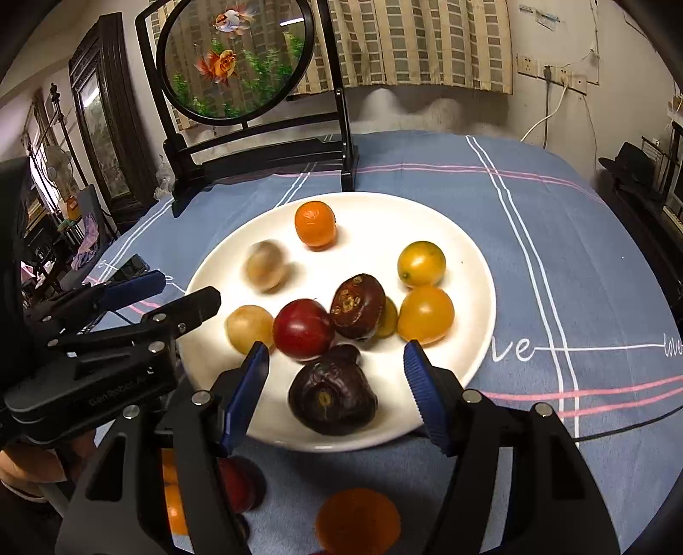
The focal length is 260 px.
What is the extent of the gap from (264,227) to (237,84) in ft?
0.914

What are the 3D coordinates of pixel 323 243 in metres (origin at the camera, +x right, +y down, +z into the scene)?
(-0.015, -0.034, 0.256)

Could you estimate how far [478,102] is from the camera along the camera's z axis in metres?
0.706

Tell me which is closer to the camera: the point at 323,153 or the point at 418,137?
the point at 323,153

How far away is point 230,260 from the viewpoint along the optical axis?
10.00 inches

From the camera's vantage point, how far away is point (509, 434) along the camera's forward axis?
2.25 inches

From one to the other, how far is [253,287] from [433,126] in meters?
0.966

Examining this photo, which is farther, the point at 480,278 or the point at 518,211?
the point at 518,211

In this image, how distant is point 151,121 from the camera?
3.354ft

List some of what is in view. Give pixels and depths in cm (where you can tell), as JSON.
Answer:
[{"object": "reddish-brown fruit", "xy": [356, 305], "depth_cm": 15.7}, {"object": "dark purple fruit", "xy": [333, 397], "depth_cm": 12.2}, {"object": "black cable", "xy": [620, 430]}]

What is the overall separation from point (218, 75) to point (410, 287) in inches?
17.45

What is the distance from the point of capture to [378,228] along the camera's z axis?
0.265 m

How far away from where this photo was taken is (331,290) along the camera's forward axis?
0.228 metres

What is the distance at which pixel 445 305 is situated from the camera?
16.0cm

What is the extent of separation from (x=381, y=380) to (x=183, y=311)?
0.417ft

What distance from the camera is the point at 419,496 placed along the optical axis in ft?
0.347

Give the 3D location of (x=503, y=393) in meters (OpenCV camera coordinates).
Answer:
(0.109, 0.076, 0.136)

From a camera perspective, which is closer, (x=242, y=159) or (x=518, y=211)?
(x=518, y=211)
